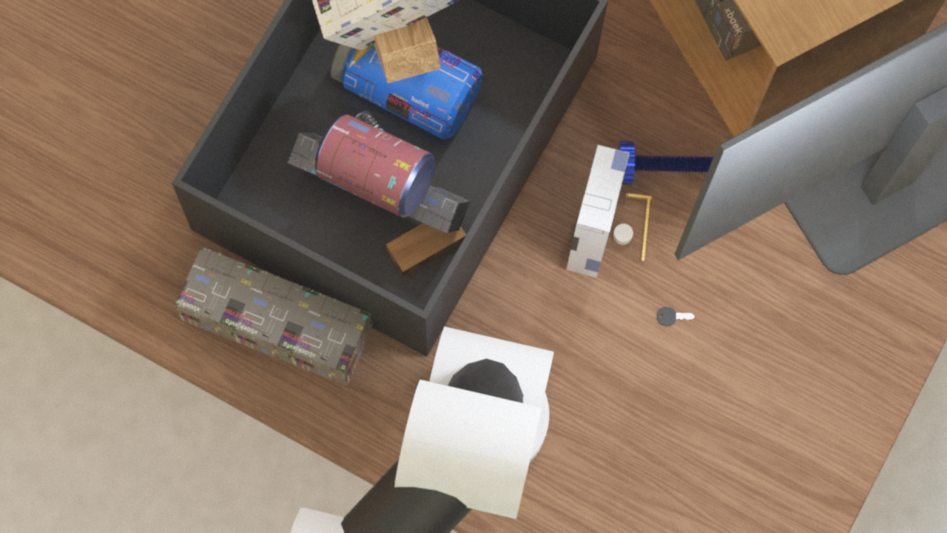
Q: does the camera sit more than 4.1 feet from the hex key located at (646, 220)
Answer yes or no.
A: yes
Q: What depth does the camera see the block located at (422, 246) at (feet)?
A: Close to 7.3 feet.
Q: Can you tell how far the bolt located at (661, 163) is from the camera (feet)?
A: The camera is 7.4 feet from the bolt located at (661, 163).
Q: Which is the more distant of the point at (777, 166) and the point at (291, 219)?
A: The point at (291, 219) is the farther one.
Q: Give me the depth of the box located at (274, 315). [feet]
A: 7.1 feet.
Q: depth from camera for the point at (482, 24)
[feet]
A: 7.6 feet, roughly.
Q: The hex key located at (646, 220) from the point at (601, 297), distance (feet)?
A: 0.3 feet or so.
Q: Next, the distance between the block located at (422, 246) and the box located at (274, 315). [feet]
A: Around 0.6 feet.
